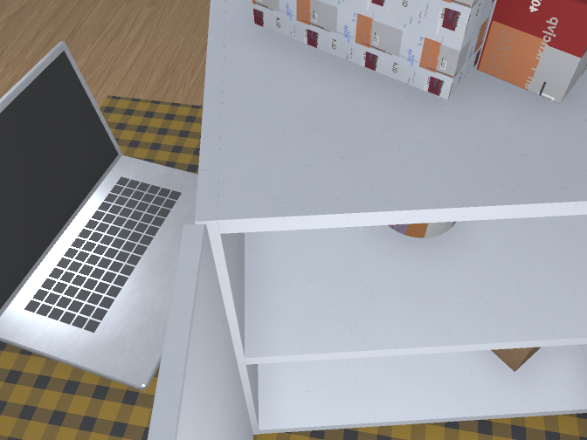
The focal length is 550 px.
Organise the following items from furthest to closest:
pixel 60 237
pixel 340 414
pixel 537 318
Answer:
pixel 60 237 → pixel 340 414 → pixel 537 318

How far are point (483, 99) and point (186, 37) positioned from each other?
244.6 centimetres

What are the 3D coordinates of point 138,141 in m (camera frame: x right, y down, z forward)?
(-0.277, -0.140, 0.995)

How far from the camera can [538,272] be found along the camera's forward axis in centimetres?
55.6

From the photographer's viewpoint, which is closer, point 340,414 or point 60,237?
point 340,414

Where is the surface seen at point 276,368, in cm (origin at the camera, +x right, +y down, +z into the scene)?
(-2.2, 19.1, 71.0)

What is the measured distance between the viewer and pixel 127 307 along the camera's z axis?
77.1 centimetres

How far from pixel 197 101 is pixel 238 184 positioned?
207.4cm

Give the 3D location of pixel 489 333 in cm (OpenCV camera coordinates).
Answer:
(18.3, 10.6, 51.5)

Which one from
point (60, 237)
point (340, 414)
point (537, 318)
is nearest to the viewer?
point (537, 318)

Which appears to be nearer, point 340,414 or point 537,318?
point 537,318

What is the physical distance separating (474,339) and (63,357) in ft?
1.705

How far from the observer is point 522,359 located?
0.673 meters

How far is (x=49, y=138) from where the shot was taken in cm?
79.7

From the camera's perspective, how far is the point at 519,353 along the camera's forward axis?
2.207 ft

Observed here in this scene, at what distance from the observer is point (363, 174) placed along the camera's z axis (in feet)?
1.210

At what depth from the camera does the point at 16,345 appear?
0.743 m

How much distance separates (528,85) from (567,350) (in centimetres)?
44.5

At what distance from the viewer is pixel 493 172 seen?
0.368 metres

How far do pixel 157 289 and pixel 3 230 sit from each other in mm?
217

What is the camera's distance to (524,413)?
671 mm

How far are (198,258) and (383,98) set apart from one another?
0.191 m
